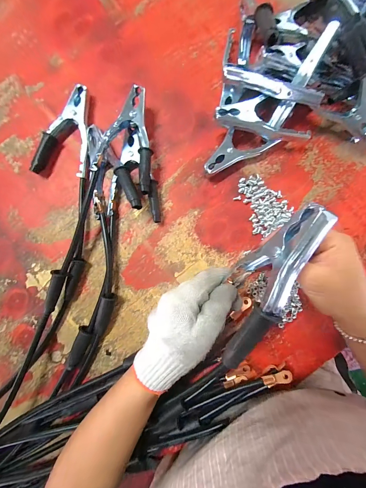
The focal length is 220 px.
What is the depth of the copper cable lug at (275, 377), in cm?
29.2
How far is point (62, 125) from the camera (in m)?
0.318
